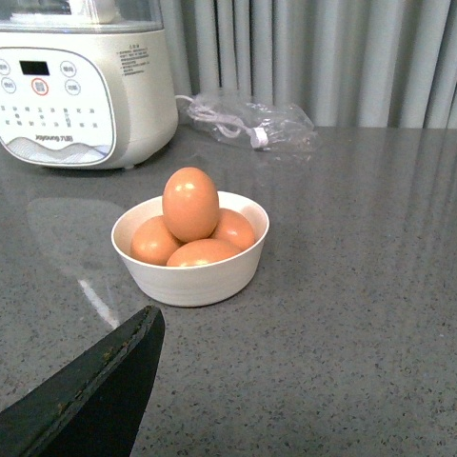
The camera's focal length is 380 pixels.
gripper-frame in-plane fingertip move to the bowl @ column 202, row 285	Left 6.2 cm, then down 9.1 cm.
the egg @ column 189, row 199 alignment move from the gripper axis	Left 7.3 cm, then down 4.5 cm.
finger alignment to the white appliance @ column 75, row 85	Left 23.5 cm, then up 0.4 cm.
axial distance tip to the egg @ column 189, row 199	17.2 cm.
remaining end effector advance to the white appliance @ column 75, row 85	36.3 cm.
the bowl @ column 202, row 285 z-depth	25.9 cm.
